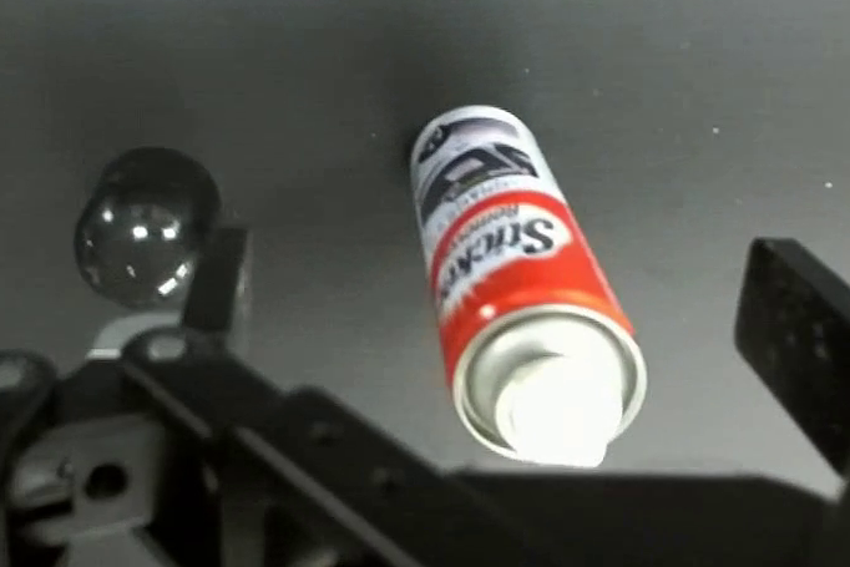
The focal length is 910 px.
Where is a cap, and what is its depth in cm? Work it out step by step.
Position in the image: (558, 403)
Edge pixels: (501, 392), (623, 404)
Size in pixels = √((623 − 501)² + (404 − 392)²) = 123 px
Physical size ≈ 3.3 cm
Depth = focal length × physical size / size in pixels = 910 × 3.3 / 123 = 24.4 cm
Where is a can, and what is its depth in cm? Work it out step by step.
Position in the image: (537, 330)
Edge pixels: (438, 316), (597, 263)
Size in pixels = √((597 − 438)² + (316 − 263)²) = 168 px
Physical size ≈ 4.8 cm
Depth = focal length × physical size / size in pixels = 910 × 4.8 / 168 = 26.0 cm
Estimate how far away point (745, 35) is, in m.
0.355
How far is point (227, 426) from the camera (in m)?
0.093
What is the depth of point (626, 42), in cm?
35.6
